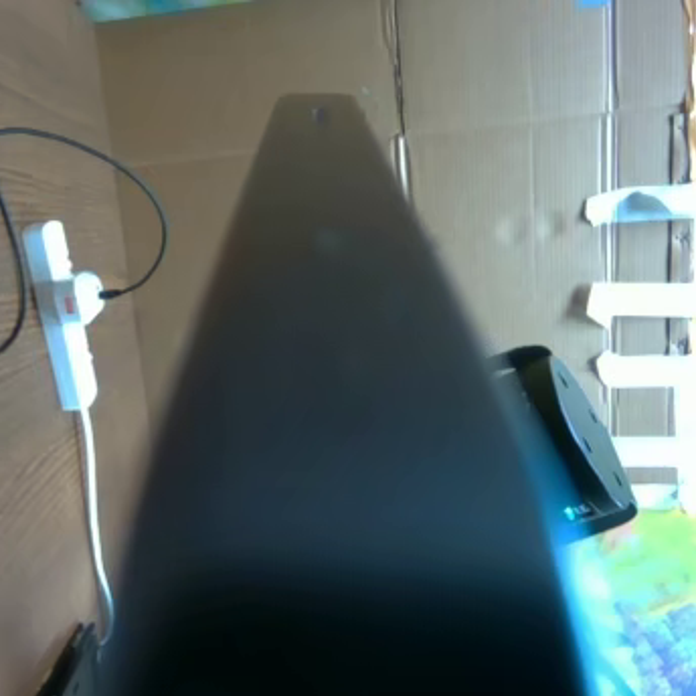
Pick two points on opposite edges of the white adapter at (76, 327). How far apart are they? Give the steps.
Actual size ≈ 20.5 cm
Edge pixels: (52, 220), (93, 400)
Size in the image = √((93 − 52)² + (400 − 220)²) = 185 px
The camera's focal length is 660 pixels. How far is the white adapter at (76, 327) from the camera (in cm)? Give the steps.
Depth = focal length × actual size / size in the image = 660 × 20.5 / 185 = 73.1 cm
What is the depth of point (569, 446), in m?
0.212
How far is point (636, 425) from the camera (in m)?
1.046
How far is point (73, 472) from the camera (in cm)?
74.6
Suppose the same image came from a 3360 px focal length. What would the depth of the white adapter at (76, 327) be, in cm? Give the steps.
Depth = focal length × actual size / size in the image = 3360 × 20.5 / 185 = 372.3 cm
